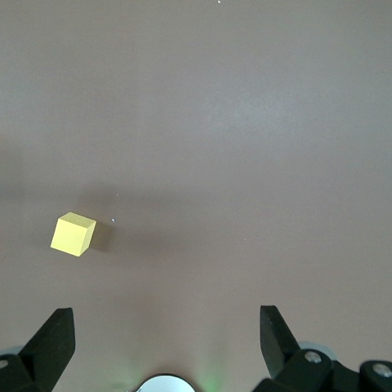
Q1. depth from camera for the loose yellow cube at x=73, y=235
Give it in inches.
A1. approximately 23.9 inches

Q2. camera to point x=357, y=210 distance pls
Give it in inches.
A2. approximately 25.9 inches

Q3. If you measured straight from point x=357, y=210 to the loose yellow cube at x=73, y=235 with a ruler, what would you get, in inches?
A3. approximately 22.7 inches

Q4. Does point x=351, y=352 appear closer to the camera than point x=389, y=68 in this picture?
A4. no

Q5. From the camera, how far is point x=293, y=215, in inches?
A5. approximately 26.0 inches

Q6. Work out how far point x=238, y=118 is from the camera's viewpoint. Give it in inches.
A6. approximately 24.7 inches

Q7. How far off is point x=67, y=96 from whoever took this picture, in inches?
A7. approximately 24.6 inches

